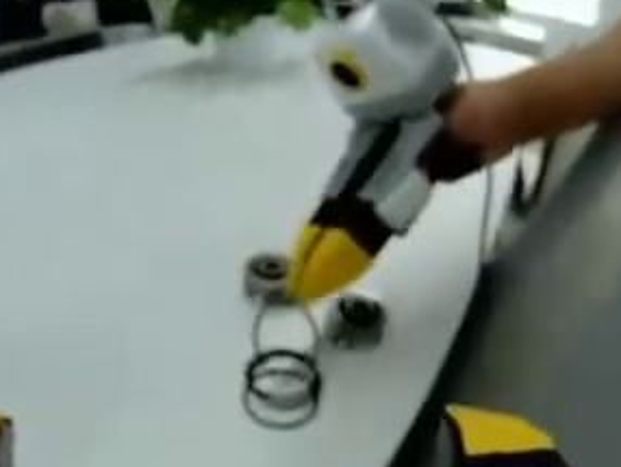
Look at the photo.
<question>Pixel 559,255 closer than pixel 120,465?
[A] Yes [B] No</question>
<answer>B</answer>
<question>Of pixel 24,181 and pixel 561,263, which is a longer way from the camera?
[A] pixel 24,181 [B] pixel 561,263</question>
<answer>A</answer>
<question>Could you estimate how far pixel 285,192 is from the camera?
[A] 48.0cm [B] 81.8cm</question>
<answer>A</answer>
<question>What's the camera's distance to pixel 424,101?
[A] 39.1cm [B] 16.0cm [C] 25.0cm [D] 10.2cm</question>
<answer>C</answer>
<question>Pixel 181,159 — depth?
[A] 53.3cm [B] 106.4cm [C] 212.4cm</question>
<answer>A</answer>
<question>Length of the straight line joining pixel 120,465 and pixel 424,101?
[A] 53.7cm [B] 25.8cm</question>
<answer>B</answer>
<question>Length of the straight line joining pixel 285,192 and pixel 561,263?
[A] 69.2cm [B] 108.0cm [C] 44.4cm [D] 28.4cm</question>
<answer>D</answer>
